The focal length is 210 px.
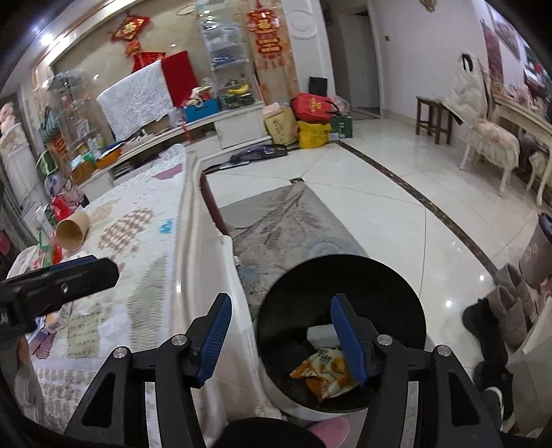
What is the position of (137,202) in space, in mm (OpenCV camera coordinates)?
(-294, -90, 371)

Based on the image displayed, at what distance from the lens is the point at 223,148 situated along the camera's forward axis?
1655 mm

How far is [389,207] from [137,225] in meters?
1.09

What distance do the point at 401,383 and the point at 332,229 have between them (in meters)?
0.93

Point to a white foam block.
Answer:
[319,334]

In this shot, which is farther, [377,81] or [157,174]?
[377,81]

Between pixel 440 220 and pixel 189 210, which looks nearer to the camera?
pixel 189 210

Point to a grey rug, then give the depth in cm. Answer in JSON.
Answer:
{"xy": [286, 221], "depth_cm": 104.0}

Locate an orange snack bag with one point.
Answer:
[326, 374]

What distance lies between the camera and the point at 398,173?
4.053 feet

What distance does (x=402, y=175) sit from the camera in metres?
1.21

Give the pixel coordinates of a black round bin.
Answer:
(397,276)

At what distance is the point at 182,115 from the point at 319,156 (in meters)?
1.21

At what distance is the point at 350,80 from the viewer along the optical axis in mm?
2522

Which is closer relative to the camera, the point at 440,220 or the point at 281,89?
the point at 440,220

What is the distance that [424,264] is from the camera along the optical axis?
0.72 metres

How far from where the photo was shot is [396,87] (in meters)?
1.94

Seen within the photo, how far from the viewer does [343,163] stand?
55.86 inches

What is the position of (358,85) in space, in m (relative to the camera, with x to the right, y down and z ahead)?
(1.327, -2.604, 2.575)

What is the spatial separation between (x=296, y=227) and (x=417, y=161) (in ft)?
4.13

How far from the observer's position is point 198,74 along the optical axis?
54.90 inches
